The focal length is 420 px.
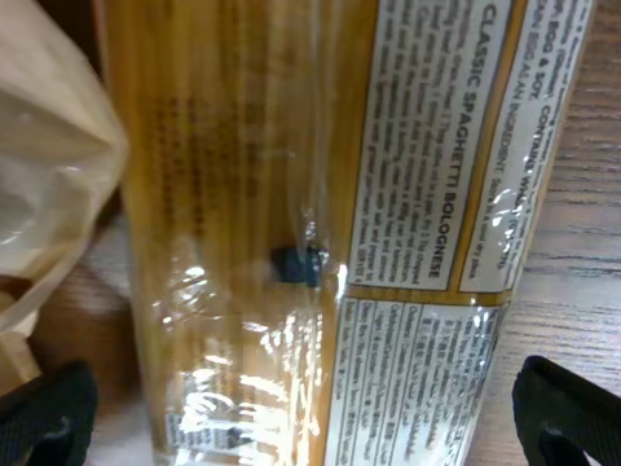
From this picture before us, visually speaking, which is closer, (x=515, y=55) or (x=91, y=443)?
(x=515, y=55)

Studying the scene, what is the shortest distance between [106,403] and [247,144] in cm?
11.9

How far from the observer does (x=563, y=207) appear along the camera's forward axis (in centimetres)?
10.2

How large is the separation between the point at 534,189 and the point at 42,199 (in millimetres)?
91

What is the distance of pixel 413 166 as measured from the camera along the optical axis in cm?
6.9

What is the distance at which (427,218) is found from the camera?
0.07 metres

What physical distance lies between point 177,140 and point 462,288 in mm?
58

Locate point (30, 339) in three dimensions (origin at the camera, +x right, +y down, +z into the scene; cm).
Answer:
(-9.0, 3.4, 13.5)

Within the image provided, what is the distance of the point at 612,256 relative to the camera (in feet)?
0.34

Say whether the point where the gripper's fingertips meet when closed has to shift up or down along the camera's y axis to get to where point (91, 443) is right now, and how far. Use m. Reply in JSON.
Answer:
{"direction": "down", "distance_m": 0.043}

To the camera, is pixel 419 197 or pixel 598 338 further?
pixel 598 338

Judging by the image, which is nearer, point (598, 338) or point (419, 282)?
point (419, 282)

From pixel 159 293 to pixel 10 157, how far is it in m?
0.04

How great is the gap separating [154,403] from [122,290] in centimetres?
3.8

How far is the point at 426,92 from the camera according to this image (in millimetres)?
64

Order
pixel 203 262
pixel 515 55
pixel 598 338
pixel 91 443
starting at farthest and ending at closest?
pixel 91 443, pixel 598 338, pixel 203 262, pixel 515 55

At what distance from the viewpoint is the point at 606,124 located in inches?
3.70

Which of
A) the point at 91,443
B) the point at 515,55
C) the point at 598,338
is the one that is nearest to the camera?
the point at 515,55

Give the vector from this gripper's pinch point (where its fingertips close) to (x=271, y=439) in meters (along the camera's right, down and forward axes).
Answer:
(-0.010, 0.014, 0.002)

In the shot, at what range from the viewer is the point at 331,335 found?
0.09m

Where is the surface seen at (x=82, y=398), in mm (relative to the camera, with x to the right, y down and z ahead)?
(-48, 35, 88)

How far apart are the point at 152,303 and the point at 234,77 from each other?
5.3 cm

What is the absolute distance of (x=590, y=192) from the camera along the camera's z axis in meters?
0.10

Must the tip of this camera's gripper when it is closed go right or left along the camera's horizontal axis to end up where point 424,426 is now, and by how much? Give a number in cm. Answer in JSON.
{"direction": "right", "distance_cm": 2.5}

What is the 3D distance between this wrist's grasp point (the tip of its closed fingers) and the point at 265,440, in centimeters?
1.8

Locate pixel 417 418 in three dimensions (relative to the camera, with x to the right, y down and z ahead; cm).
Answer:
(2.4, 4.1, 9.2)

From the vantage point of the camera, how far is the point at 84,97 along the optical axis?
6.9 cm
